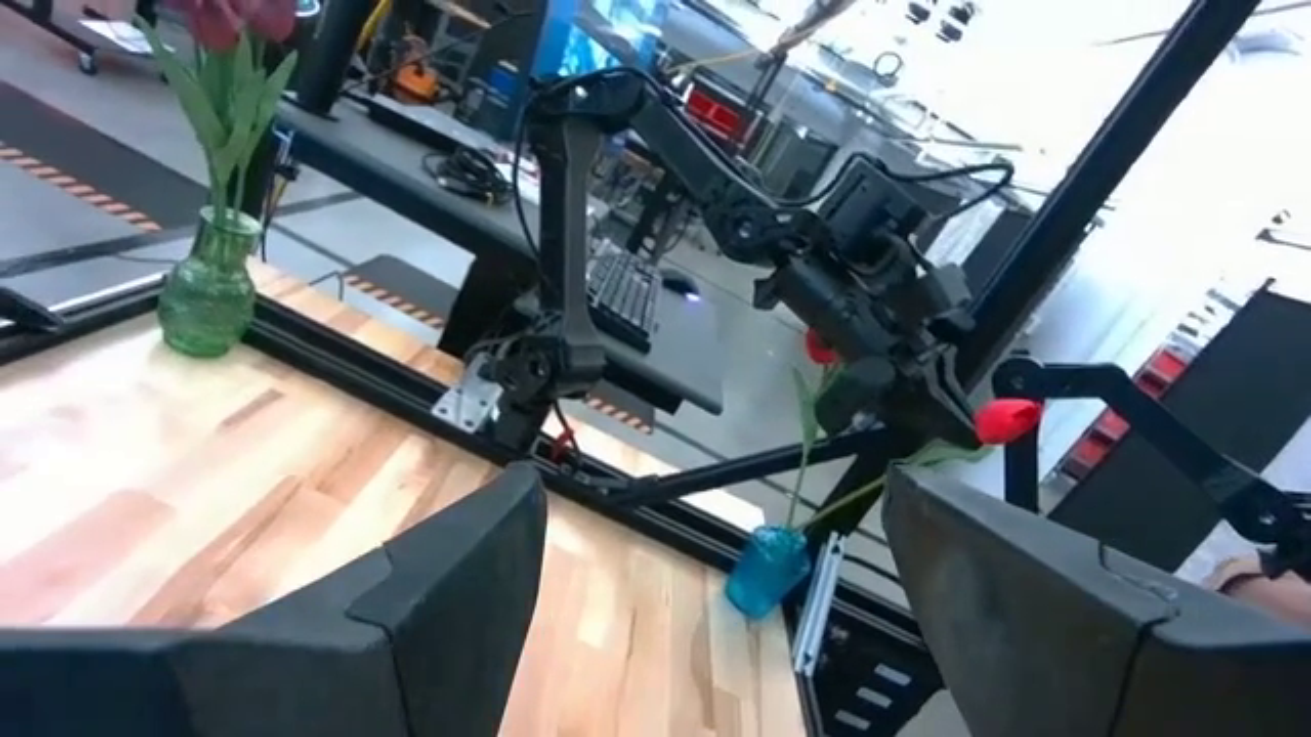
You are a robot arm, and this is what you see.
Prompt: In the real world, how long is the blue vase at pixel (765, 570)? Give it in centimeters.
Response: That's around 10.9 centimeters.

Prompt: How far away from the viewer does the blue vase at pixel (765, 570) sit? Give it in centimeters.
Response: It's about 70.4 centimeters away.

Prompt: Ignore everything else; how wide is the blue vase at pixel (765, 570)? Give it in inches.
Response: About 2.6 inches, judging by the image.

